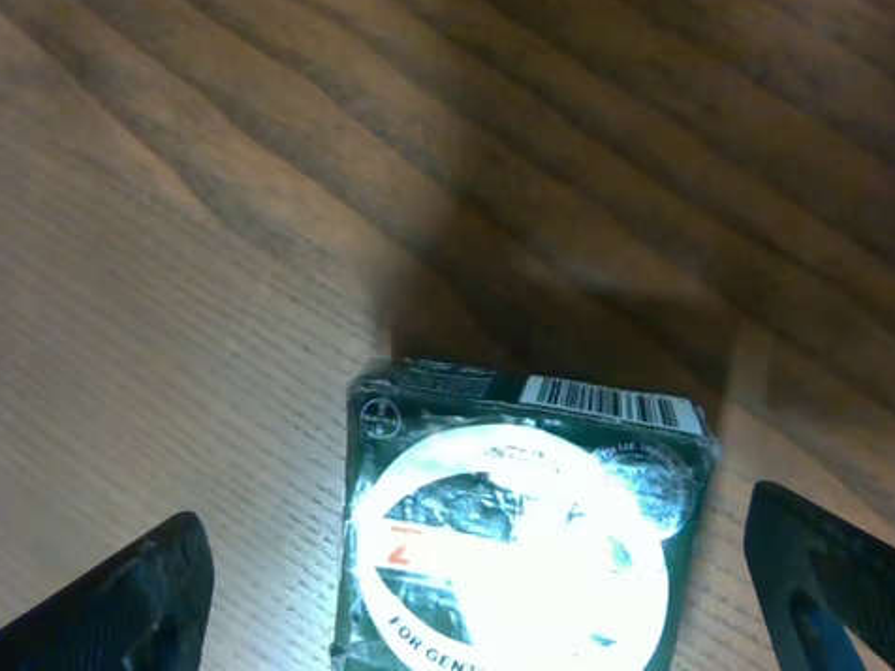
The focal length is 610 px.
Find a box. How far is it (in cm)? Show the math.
Pixel: (521, 530)
Endpoints: (345, 512), (692, 537)
Span in the image = sqrt((692 - 345)^2 + (537 - 512)^2) = 348 px
Real span: about 6.1 cm
Distance from the camera = focal length * real span / span in the image = 610 * 6.1 / 348 = 10.7 cm
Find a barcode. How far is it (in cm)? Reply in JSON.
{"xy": [589, 393], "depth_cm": 11.2}
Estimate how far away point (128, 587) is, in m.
0.072
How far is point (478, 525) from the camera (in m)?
0.107
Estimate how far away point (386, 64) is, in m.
0.121
